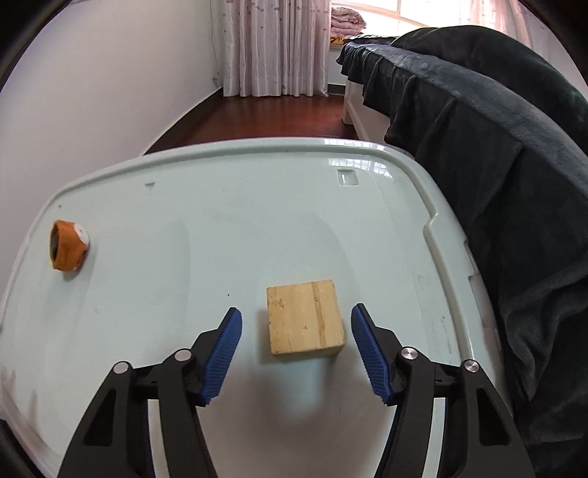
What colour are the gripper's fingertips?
Dark blue

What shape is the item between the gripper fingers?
A cube

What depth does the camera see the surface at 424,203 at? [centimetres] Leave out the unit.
20.1

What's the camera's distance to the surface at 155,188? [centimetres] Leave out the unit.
21.4

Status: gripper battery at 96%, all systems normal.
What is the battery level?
The gripper battery is at 96%.

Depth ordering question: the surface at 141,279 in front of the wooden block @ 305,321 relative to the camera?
nope

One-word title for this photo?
Grasping

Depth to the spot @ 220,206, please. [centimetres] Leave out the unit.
19.4

